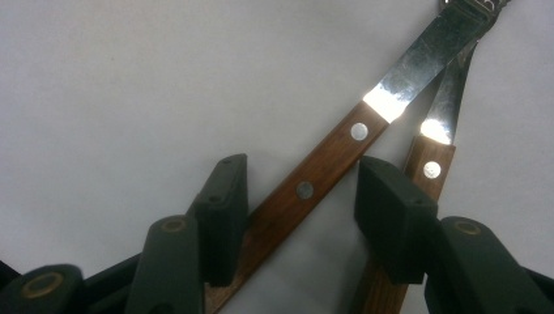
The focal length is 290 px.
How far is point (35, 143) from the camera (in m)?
0.111
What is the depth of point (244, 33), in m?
0.111
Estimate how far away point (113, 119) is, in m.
0.111
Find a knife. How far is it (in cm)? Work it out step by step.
Position in the image: (464, 21)
Endpoints: (330, 130), (359, 158)
Span in pixels = √((359 − 330)² + (158 − 130)²) = 40 px
Actual span ≈ 1.4 cm
Depth = focal length × actual span ÷ span in pixels = 290 × 1.4 ÷ 40 = 10.2 cm
